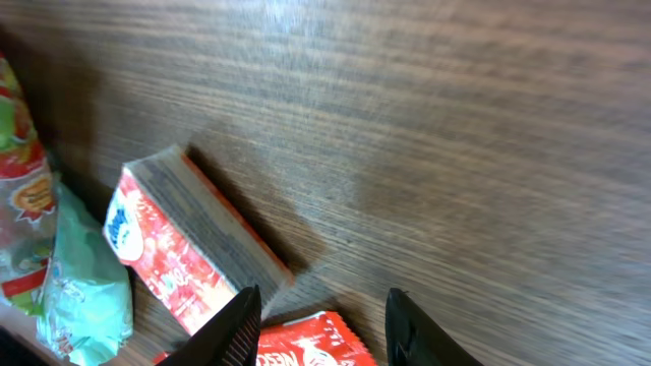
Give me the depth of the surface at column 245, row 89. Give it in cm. about 11.6 centimeters
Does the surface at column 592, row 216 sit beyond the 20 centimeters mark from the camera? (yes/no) no
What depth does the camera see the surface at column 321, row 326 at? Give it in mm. about 131 millimeters
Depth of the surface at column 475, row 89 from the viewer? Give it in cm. about 8.5 centimeters
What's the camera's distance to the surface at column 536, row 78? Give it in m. about 0.078 meters
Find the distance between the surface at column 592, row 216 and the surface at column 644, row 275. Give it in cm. about 2.0 centimeters
